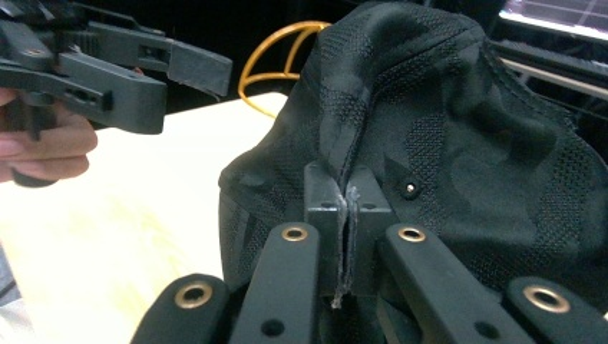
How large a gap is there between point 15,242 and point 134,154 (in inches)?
8.02

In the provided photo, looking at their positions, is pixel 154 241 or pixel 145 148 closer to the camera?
pixel 154 241

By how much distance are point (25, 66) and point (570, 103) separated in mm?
1983

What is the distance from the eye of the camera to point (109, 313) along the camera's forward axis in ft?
0.98

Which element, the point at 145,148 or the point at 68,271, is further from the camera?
the point at 145,148

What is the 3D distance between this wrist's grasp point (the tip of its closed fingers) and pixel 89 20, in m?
0.18

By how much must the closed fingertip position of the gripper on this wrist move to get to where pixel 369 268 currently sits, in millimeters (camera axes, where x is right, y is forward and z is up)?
(9, -29, -19)

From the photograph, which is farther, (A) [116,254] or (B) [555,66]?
(B) [555,66]

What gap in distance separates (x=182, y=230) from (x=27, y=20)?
28.9 cm

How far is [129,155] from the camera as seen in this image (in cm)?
50.4

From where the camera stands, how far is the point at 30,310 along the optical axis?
0.947ft

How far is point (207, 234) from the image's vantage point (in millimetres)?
401

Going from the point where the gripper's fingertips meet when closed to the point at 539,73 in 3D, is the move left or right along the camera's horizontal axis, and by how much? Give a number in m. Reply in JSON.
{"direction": "right", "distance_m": 0.885}

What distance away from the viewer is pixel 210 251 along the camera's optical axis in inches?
14.97

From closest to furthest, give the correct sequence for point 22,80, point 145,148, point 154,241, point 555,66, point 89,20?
1. point 22,80
2. point 89,20
3. point 154,241
4. point 145,148
5. point 555,66

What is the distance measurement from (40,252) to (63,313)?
0.09m

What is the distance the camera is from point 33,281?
311 mm

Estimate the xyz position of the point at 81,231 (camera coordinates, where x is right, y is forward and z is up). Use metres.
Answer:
(-0.265, 0.369, -0.071)

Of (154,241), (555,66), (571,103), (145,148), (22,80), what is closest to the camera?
(22,80)

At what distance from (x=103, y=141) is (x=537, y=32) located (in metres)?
1.85

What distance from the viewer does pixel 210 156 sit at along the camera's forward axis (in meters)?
0.54

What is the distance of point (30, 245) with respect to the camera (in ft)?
1.12

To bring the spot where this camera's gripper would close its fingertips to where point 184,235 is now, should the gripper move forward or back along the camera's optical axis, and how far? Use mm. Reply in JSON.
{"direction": "forward", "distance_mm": 281}

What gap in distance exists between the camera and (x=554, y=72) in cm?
114.4

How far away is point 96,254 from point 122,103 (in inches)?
11.88

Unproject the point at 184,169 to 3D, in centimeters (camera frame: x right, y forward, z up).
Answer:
(-19.1, 49.9, 0.3)

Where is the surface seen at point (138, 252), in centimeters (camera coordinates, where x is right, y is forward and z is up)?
(-19.1, 35.9, -9.4)
